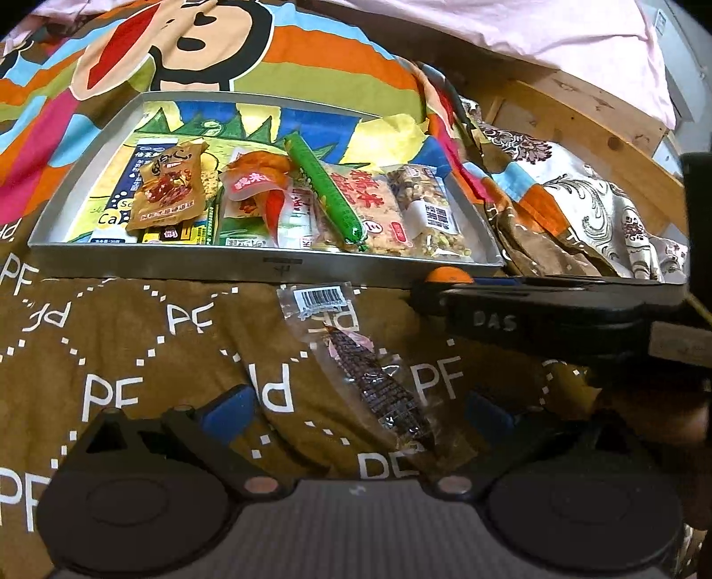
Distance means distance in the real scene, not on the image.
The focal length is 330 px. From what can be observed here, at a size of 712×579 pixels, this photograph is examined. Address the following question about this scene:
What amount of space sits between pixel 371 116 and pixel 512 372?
0.321 metres

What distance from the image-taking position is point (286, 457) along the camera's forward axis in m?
0.125

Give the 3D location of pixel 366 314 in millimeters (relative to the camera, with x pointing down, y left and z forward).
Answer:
(3, -4, 203)

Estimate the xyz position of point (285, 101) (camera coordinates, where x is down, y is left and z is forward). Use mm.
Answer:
(-235, 83, 312)

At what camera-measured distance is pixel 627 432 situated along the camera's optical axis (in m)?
0.065

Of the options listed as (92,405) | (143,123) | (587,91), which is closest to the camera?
(92,405)

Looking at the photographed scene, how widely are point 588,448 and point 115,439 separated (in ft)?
0.424

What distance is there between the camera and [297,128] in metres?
0.330

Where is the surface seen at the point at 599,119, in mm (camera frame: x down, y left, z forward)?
(-309, -392, 362)

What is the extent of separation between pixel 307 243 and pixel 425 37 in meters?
0.676

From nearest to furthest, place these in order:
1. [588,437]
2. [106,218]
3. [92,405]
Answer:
[588,437], [92,405], [106,218]

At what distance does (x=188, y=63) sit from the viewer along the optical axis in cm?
29.1

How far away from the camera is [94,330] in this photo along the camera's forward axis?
132 mm

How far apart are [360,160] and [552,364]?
0.273m

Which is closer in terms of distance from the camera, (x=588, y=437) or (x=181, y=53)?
(x=588, y=437)

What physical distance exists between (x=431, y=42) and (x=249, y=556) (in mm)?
872

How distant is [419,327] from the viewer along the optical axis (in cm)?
20.0

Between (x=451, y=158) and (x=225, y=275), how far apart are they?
12.14 inches

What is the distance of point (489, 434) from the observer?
0.107 meters

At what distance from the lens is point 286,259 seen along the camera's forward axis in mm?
185

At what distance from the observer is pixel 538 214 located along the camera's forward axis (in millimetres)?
311

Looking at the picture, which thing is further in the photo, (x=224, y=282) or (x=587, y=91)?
(x=587, y=91)

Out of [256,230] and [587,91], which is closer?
[256,230]
